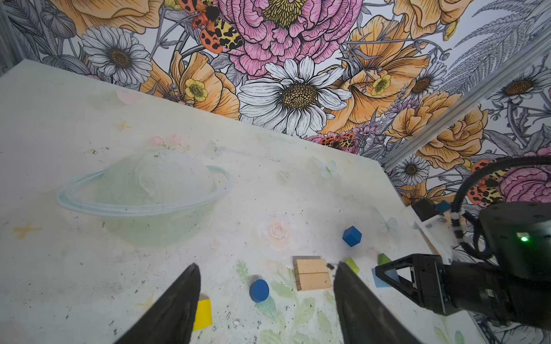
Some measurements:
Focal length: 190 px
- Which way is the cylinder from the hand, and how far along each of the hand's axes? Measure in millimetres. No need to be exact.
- 13mm left, 228mm down, 138mm forward
